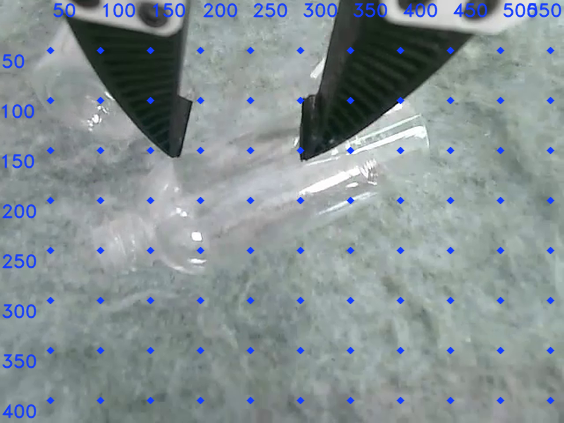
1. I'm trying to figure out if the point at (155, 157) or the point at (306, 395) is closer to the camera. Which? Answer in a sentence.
The point at (306, 395) is the nearer one.
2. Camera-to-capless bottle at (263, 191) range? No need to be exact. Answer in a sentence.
Its depth is about 16 centimeters.
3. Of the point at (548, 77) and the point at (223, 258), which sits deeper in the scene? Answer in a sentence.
It would be the point at (548, 77).
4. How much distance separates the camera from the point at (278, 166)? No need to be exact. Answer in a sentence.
The depth is 16 centimeters.
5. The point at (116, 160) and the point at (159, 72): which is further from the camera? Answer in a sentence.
The farther one is the point at (116, 160).
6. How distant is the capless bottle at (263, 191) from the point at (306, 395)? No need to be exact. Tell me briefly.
About 7 centimeters.
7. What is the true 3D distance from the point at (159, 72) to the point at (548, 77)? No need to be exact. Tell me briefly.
roughly 17 centimeters
